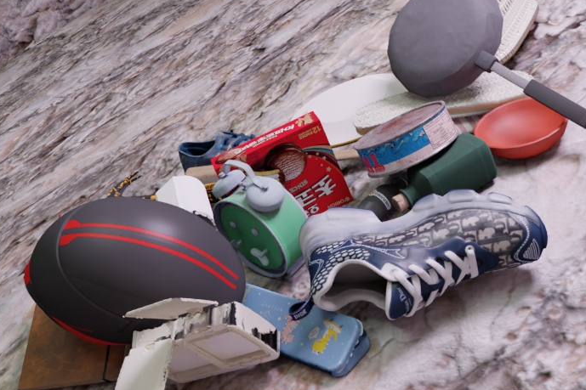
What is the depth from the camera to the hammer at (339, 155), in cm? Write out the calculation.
Edge pixels: (187, 175), (357, 154)
True span across the line of sight ~ 25.5 cm
Apparent span = sqrt((357 - 187)**2 + (175 - 154)**2) = 171 px
Focal length ~ 780 px
Distance from the camera = focal length * true span / apparent span = 780 * 25.5 / 171 = 116.3 cm
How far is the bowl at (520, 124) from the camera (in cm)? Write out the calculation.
Edge pixels: (473, 128), (566, 128)
True span across the line of sight ~ 12.1 cm
Apparent span = 566 - 473 = 93 px
Distance from the camera = focal length * true span / apparent span = 780 * 12.1 / 93 = 101.5 cm
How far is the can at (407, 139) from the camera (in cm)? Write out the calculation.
Edge pixels: (362, 162), (451, 118)
True span across the line of sight ~ 12.9 cm
Apparent span = sqrt((451 - 362)**2 + (162 - 118)**2) = 99 px
Distance from the camera = focal length * true span / apparent span = 780 * 12.9 / 99 = 101.6 cm
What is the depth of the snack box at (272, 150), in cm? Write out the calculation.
Edge pixels: (214, 169), (320, 120)
True span across the line of sight ~ 15.9 cm
Apparent span = sqrt((320 - 214)**2 + (169 - 120)**2) = 117 px
Distance from the camera = focal length * true span / apparent span = 780 * 15.9 / 117 = 106.0 cm
